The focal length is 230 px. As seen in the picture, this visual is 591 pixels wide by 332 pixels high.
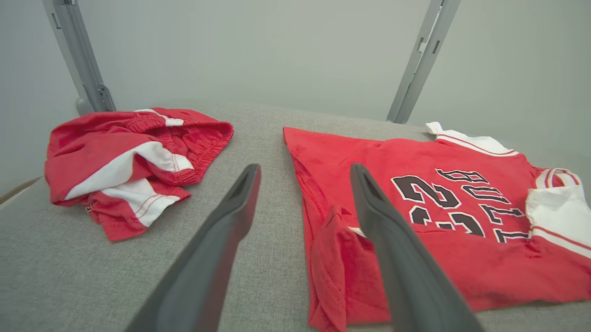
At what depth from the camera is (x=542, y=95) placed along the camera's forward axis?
0.66 meters

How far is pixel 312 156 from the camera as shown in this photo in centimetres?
29.0

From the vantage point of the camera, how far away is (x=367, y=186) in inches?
3.59

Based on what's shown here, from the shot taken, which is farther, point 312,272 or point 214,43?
point 214,43

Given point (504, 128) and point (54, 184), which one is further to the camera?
point (504, 128)

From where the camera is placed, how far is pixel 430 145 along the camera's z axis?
0.35 meters

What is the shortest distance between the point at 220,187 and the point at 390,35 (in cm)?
62.2

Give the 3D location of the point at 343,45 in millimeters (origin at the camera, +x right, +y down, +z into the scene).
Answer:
(138, -321, 632)

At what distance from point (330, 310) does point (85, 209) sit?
247 mm

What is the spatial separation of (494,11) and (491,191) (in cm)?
57.0

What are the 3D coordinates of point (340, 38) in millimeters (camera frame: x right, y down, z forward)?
(127, -336, 623)

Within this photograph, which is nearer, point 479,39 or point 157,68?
point 479,39

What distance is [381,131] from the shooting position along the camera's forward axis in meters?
0.41

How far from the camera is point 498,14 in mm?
555

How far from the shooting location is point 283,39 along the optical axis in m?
0.63

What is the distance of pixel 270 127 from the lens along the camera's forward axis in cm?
36.5

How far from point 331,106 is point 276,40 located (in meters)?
0.26

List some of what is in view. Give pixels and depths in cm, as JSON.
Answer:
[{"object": "garment", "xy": [485, 263], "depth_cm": 18.1}]
